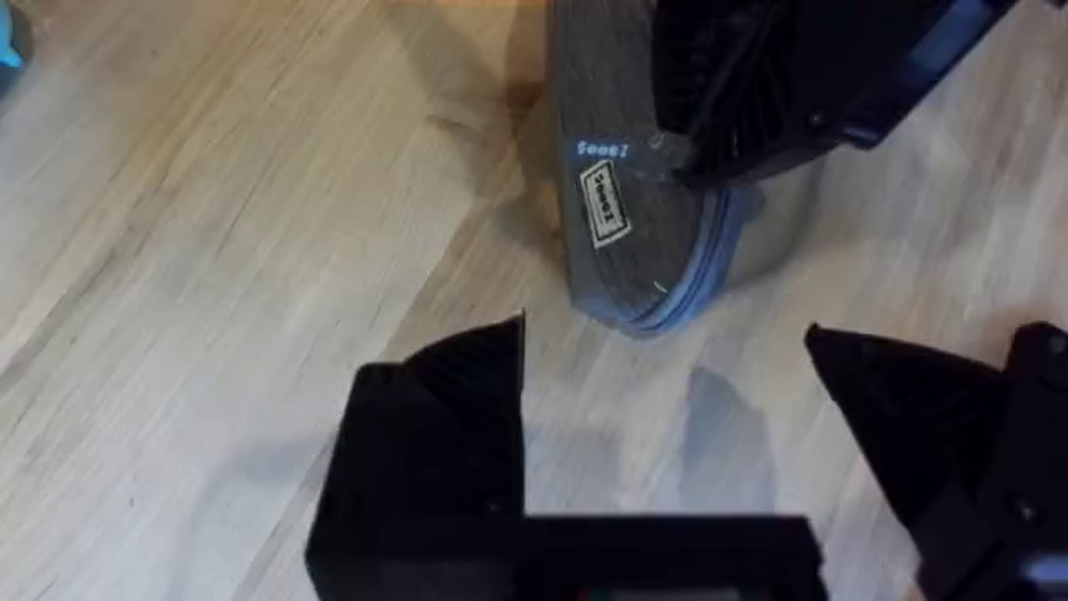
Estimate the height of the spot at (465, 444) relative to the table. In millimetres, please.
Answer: around 189 mm
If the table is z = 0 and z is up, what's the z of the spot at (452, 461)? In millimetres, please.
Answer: around 192 mm
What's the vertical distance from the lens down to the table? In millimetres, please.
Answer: around 290 mm
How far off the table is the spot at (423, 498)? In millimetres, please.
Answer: around 197 mm
